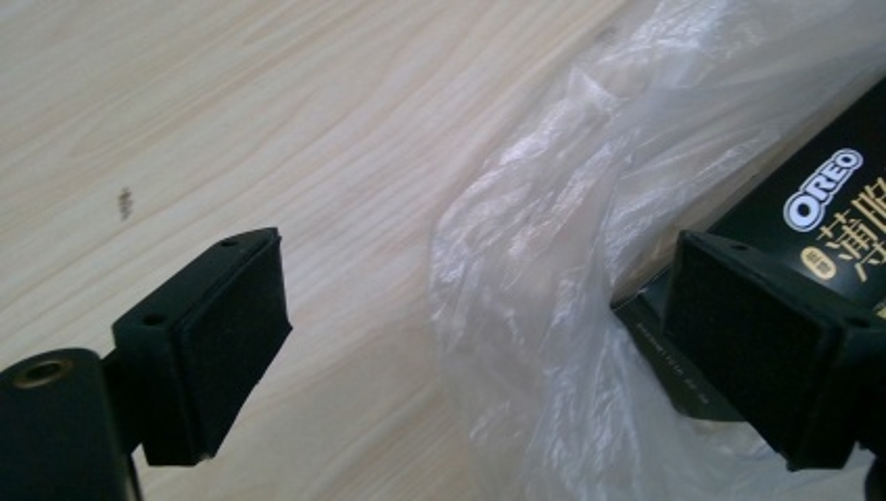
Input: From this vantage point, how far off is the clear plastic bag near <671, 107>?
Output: About 22.3 cm.
